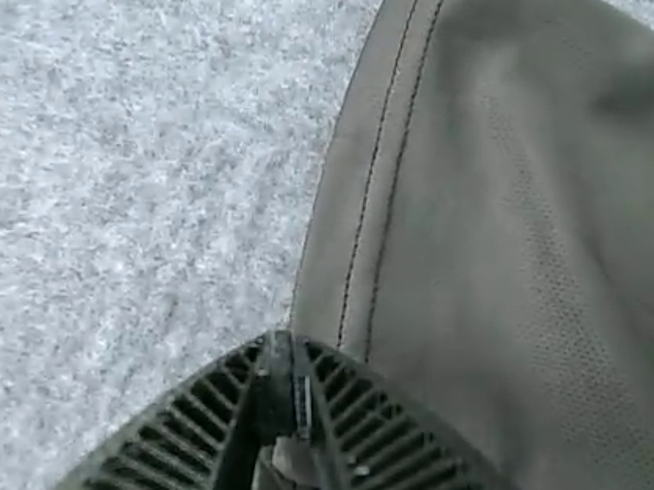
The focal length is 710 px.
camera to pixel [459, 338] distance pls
Roughly 158 mm
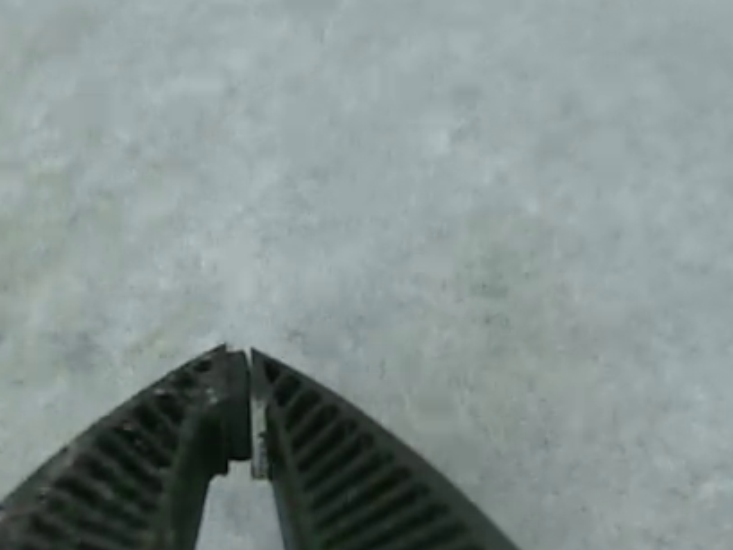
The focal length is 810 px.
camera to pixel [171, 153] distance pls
Roughly 212 mm
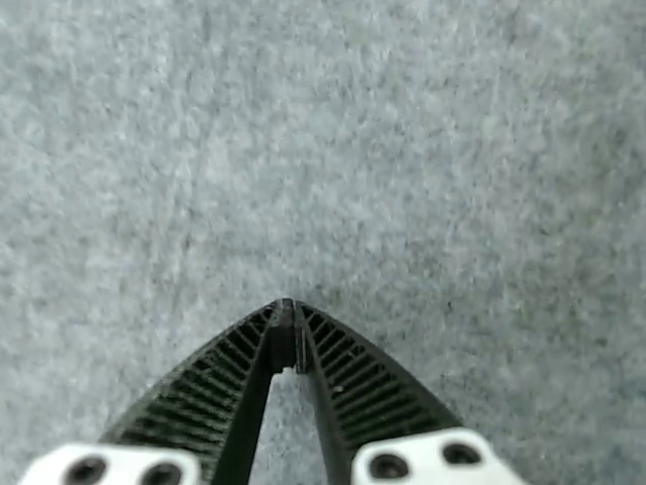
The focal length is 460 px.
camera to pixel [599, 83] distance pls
Roughly 123 mm
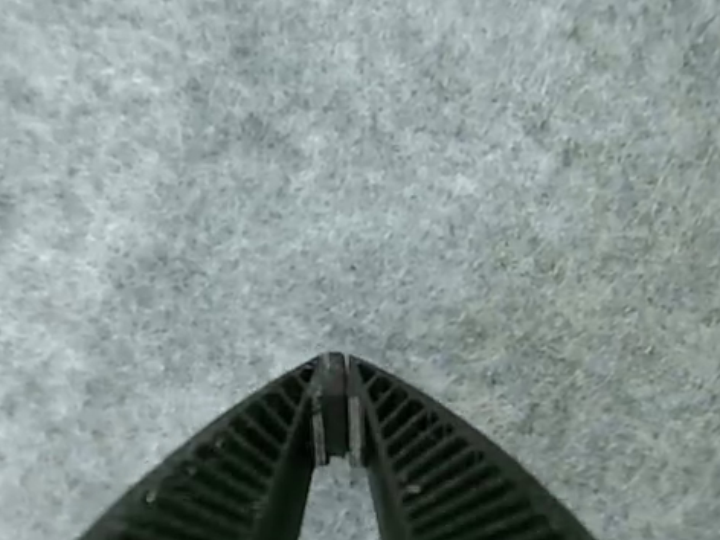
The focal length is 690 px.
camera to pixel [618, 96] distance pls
Roughly 129 mm
